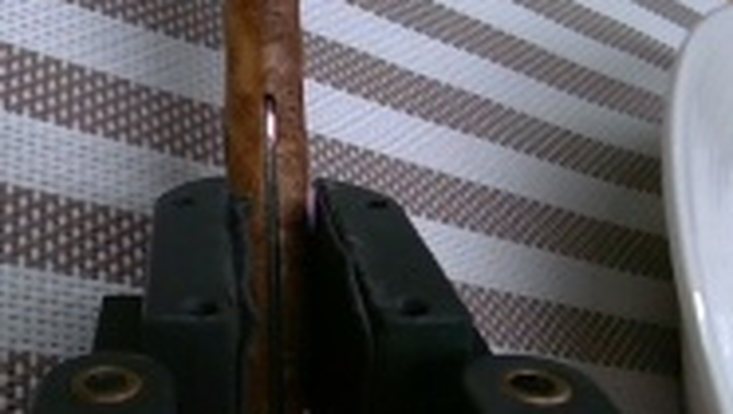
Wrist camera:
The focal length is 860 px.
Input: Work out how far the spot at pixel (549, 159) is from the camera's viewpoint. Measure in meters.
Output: Looks like 0.198 m.
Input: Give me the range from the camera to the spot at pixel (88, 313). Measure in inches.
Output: Somewhere near 4.2 in.
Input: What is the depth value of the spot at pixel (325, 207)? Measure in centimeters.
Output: Somewhere near 9.8 cm.
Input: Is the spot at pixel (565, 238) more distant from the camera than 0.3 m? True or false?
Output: false
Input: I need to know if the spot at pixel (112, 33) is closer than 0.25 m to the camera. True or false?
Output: true
